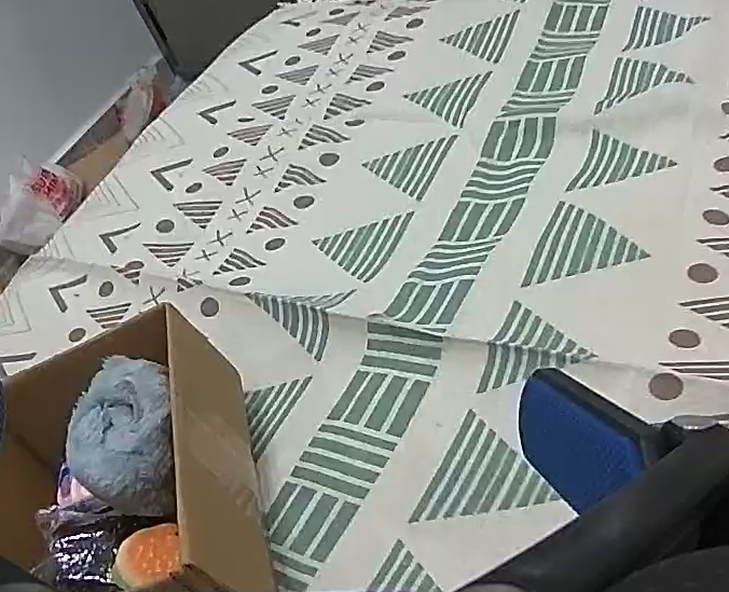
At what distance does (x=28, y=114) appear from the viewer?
162.8 cm

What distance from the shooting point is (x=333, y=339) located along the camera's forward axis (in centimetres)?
52.0

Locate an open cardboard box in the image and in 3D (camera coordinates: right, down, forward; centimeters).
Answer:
(209,417), at (-8.2, 6.6, 42.5)

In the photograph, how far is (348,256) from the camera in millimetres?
582

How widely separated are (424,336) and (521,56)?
0.988 feet

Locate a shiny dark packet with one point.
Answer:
(81, 539)

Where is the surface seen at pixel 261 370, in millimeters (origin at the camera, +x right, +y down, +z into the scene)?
(-68, 50, 534)

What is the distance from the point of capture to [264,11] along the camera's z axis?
164.9 cm

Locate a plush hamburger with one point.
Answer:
(153, 554)

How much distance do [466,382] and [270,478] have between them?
4.99 inches

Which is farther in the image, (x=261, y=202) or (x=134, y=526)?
(x=261, y=202)

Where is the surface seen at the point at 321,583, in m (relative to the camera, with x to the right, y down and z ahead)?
(-0.019, 0.151, 0.402)

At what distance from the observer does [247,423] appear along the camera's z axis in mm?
478

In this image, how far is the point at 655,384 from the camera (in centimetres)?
39.9

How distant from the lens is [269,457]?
48.0 centimetres

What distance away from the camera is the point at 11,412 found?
491mm

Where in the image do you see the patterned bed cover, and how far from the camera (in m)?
(613, 167), 0.528 m

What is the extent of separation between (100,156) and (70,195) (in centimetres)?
16.4

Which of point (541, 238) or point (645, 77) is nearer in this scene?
point (541, 238)

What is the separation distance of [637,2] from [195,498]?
0.544 meters

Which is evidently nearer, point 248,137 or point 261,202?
point 261,202

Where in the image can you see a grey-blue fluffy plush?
(122, 426)
